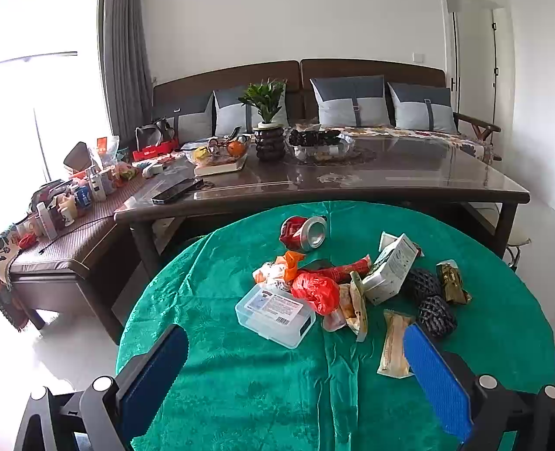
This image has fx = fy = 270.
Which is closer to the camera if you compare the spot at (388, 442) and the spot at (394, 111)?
The spot at (388, 442)
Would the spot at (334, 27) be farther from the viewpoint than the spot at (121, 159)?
Yes
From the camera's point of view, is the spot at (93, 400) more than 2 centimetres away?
Yes
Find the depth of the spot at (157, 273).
~82.7 centimetres
